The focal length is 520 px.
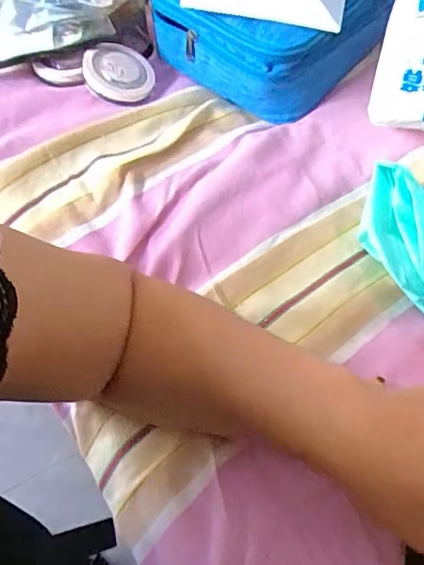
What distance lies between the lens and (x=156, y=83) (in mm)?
546

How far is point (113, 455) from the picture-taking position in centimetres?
35.6

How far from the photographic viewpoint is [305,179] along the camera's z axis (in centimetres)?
46.1

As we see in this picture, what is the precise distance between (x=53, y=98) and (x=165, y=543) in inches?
17.48

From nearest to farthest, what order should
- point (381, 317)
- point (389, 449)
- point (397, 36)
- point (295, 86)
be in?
point (389, 449)
point (381, 317)
point (397, 36)
point (295, 86)

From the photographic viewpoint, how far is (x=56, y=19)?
581 mm

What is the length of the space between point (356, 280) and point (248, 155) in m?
0.153

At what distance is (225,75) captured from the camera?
1.692 ft

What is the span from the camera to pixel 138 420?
1.178ft

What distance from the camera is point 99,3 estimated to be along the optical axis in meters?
0.559

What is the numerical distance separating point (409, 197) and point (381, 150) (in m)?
0.091

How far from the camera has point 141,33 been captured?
0.588 m

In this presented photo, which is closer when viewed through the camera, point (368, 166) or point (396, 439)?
point (396, 439)

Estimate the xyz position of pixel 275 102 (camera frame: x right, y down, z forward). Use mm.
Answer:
(61, -170, 505)

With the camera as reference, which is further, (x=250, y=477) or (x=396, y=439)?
(x=250, y=477)

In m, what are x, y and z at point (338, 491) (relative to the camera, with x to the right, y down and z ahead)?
(0.077, 0.126, 0.305)

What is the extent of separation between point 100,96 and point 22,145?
9.5cm

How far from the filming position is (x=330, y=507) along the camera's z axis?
11.94 inches

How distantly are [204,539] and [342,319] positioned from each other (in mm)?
179

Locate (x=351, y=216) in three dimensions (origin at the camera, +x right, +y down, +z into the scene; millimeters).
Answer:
(120, -57, 447)

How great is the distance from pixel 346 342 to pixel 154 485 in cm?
16.5

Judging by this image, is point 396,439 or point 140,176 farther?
point 140,176

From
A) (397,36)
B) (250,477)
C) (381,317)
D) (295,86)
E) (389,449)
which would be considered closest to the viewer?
(389,449)
